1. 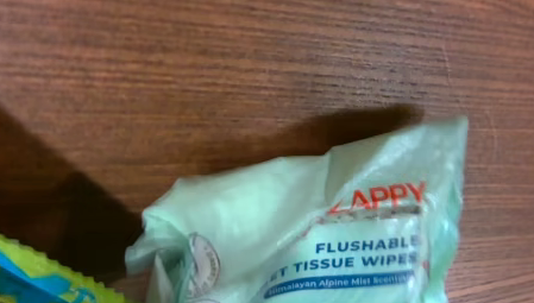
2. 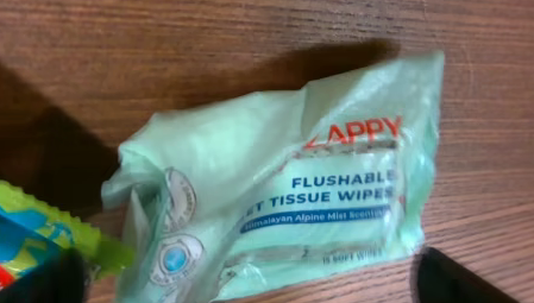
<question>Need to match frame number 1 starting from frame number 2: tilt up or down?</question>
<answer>Up</answer>
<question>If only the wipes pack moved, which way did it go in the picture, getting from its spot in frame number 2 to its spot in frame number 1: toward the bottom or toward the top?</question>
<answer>Toward the bottom</answer>
